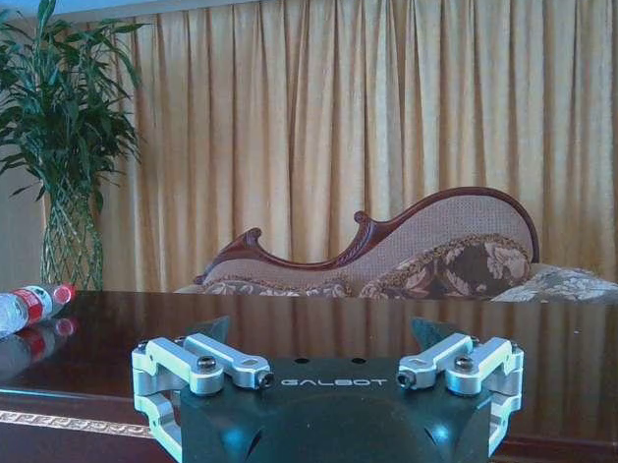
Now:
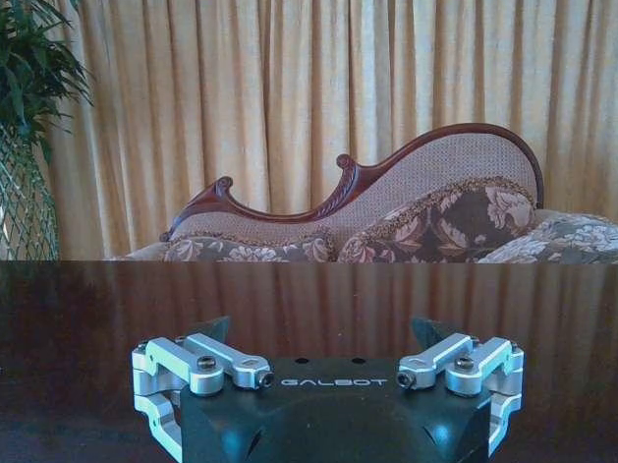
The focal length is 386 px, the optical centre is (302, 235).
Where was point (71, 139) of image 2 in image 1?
[118, 191]
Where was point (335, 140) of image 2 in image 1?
[351, 197]
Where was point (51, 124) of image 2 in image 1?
[103, 178]
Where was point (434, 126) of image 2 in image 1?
[440, 188]
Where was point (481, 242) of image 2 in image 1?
[482, 290]
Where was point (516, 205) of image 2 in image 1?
[512, 259]
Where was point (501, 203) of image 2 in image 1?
[499, 257]
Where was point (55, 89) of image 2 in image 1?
[111, 150]
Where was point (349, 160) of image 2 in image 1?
[365, 216]
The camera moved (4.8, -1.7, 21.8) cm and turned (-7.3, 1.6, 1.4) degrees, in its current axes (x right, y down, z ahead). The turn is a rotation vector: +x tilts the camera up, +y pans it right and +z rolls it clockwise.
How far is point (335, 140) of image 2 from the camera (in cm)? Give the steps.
In image 1: (351, 197)
Lens distortion: small
With the camera's turn undone = (351, 197) rotated by (7.3, -1.6, -1.4) degrees = (339, 146)
Disparity in y = 146 − 140 = 6 px, too small to triangulate
Estimated depth ≈ 218.4 cm
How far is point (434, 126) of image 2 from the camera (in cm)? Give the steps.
In image 1: (440, 188)
Lens distortion: small
With the camera's turn undone = (440, 188) rotated by (7.3, -1.6, -1.4) degrees = (429, 134)
Disparity in y = 134 − 126 = 8 px, too small to triangulate
Estimated depth ≈ 210.6 cm
